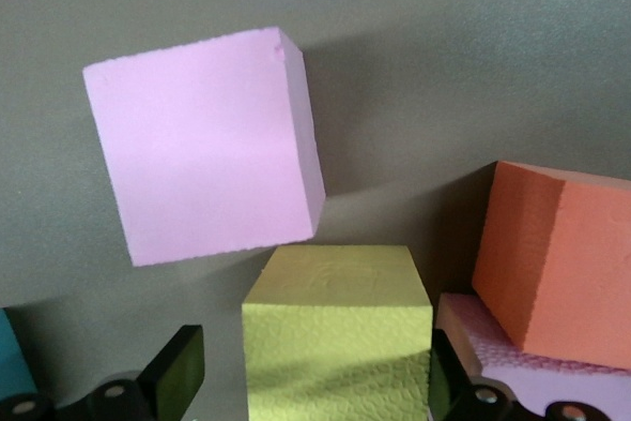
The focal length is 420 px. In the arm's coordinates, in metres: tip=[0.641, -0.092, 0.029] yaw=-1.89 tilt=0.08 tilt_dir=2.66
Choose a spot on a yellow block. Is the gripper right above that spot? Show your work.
Yellow block: at (338, 346)
Where the gripper would land: (313, 353)
Offset right in the picture ≈ 0.011 m
Offset up in the picture ≈ 0.021 m
Picture right, in the arm's axes = (cos(yaw), sin(yaw)) = (cos(-1.89), sin(-1.89)) = (-0.314, -0.949)
Picture up, in the arm's axes = (-sin(yaw), cos(yaw)) = (0.949, -0.314)
Move = offset right × picture right + offset up × picture up = 0.011 × (-0.314, -0.949) + 0.021 × (0.949, -0.314) = (0.016, -0.017) m
Target = tip + move = (0.641, -0.092) + (0.016, -0.017) = (0.657, -0.109) m
Length of the move = √(0.016² + (-0.017)²) = 0.023 m
Lined up (within 0.02 m)? 0.023 ≥ 0.02, so no
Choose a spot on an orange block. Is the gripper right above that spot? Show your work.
Orange block: at (576, 268)
Where the gripper would land: (313, 353)
Offset right in the picture ≈ 0.088 m
Offset up in the picture ≈ 0.043 m
Picture right, in the arm's axes = (cos(yaw), sin(yaw)) = (cos(-1.89), sin(-1.89)) = (-0.314, -0.949)
Picture up, in the arm's axes = (-sin(yaw), cos(yaw)) = (0.949, -0.314)
Move = offset right × picture right + offset up × picture up = 0.088 × (-0.314, -0.949) + 0.043 × (0.949, -0.314) = (0.013, -0.097) m
Target = tip + move = (0.641, -0.092) + (0.013, -0.097) = (0.654, -0.189) m
Length of the move = √(0.013² + (-0.097)²) = 0.098 m
Lined up (within 0.02 m)? 0.098 ≥ 0.02, so no
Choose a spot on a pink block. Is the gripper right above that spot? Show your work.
Pink block: at (202, 144)
Where the gripper would land: (313, 353)
Offset right in the picture ≈ -0.028 m
Offset up in the picture ≈ 0.085 m
Picture right, in the arm's axes = (cos(yaw), sin(yaw)) = (cos(-1.89), sin(-1.89)) = (-0.314, -0.949)
Picture up, in the arm's axes = (-sin(yaw), cos(yaw)) = (0.949, -0.314)
Move = offset right × picture right + offset up × picture up = -0.028 × (-0.314, -0.949) + 0.085 × (0.949, -0.314) = (0.089, 0.000) m
Target = tip + move = (0.641, -0.092) + (0.089, 0.000) = (0.730, -0.092) m
Length of the move = √(0.089² + 0.000²) = 0.089 m
Lined up (within 0.02 m)? 0.089 ≥ 0.02, so no
